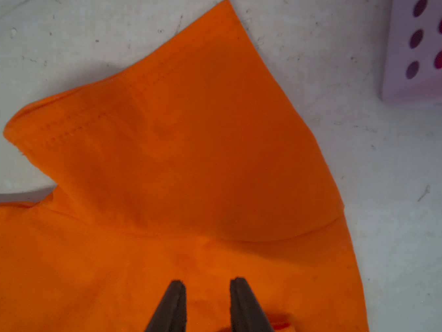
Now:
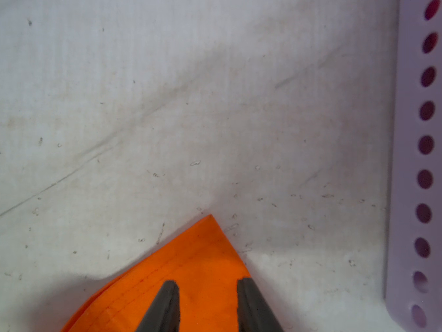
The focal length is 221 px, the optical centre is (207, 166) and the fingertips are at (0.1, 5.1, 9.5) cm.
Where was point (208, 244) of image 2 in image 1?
[224, 33]
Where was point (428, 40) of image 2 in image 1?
out of view
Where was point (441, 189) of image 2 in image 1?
out of view
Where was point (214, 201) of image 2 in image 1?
out of view
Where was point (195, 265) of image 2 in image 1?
[212, 51]
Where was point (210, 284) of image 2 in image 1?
[225, 70]
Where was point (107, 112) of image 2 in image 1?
out of view
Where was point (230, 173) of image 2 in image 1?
out of view
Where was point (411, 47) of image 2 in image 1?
out of view
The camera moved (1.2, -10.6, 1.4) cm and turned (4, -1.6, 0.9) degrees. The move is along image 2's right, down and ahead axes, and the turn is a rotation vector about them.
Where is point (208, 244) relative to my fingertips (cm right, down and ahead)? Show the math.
In image 1: (224, 33)
Lens distortion: small
Without the rotation = (224, 33) rotated by (-4, 1.6, -0.9) degrees = (228, 53)
Shift in y = 53 - 244 = -191 px
Pixels from centre = 53 - 166 = -113 px
Depth = (focal length * move down - pixels from centre * move ahead) / shift = (221 * (-10.6) - (-113) * 1.4) / (-191) = (-2342.6 - (-158.2)) / (-191) = -2184.4 / (-191) = 11.4 cm
Right of the camera ≈ 0.1 cm
Down from the camera ≈ 3.7 cm
From the fingertips = (right, down, depth) - fingertips = (0.1, 3.7, 11.4) - (0.1, 5.1, 9.5) = (0.0, -1.4, 1.9) cm
Would closing now pinch that exact spot? no
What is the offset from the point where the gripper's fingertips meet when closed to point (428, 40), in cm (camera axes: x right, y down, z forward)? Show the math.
In image 1: out of view, so can't triangulate
Depth ≈ 10.7 cm
Right of the camera ≈ 10.8 cm
Down from the camera ≈ -5.7 cm
From the fingertips = (right, down, depth) - fingertips = (10.8, -5.7, 10.7) - (0.1, 5.1, 9.5) = (10.7, -10.8, 1.2) cm
Would closing now pinch that exact spot? no
